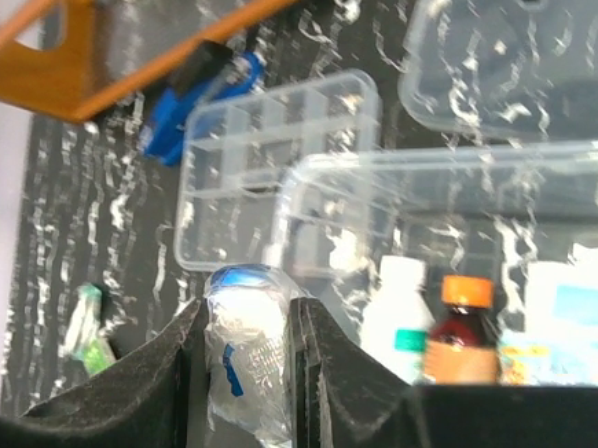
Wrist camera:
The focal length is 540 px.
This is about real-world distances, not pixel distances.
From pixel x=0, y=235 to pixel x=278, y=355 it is 792 millimeters.
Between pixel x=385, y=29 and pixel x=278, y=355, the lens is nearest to pixel x=278, y=355.
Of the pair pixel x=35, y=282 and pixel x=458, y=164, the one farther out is pixel x=35, y=282.
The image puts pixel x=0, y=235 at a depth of 789 millimeters.
